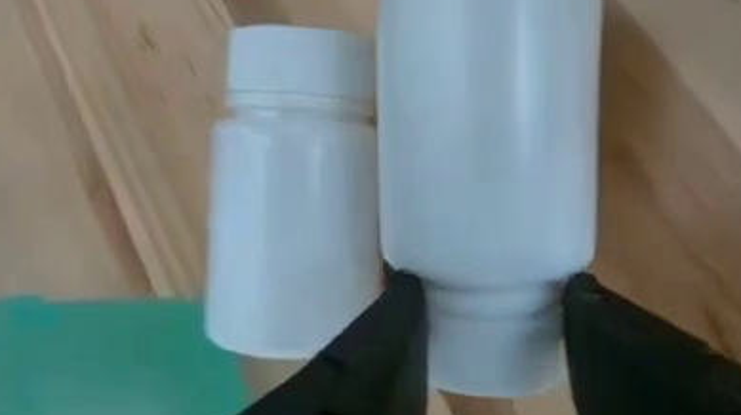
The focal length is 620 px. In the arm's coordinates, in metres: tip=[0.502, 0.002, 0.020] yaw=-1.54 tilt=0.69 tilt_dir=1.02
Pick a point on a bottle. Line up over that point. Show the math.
Bottle: pixel (486, 39)
Going straight down, the gripper lands at: (504, 296)
Offset right in the image ~ 0.005 m (as if seen from straight overhead; perspective puts the point's pixel left of the landing spot)
Offset up in the image ~ 0.041 m
Image right, in the arm's axes = (cos(yaw), sin(yaw)) = (cos(-1.54), sin(-1.54)) = (0.031, -1.000)
Image up, in the arm's axes = (-sin(yaw), cos(yaw)) = (1.000, 0.031)
Move = offset right * image right + offset up * image up = 0.005 * (0.031, -1.000) + 0.041 * (1.000, 0.031) = (0.041, -0.004) m
Goal = tip + move = (0.502, 0.002) + (0.041, -0.004) = (0.543, -0.002) m
Distance to move = sqrt(0.041**2 + (-0.004)**2) = 0.041 m
Lined up before the move (within 0.02 m)? 0.041 >= 0.02, so no
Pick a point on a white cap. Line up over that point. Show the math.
White cap: pixel (288, 59)
Going straight down, the gripper lands at: (504, 296)
Offset right in the image ~ -0.040 m
Offset up in the image ~ 0.043 m
Image right, in the arm's axes = (cos(yaw), sin(yaw)) = (cos(-1.54), sin(-1.54)) = (0.031, -1.000)
Image up, in the arm's axes = (-sin(yaw), cos(yaw)) = (1.000, 0.031)
Move = offset right * image right + offset up * image up = -0.040 * (0.031, -1.000) + 0.043 * (1.000, 0.031) = (0.042, 0.041) m
Goal = tip + move = (0.502, 0.002) + (0.042, 0.041) = (0.544, 0.043) m
Distance to move = sqrt(0.042**2 + 0.041**2) = 0.059 m
Lined up before the move (within 0.02 m)? 0.059 >= 0.02, so no
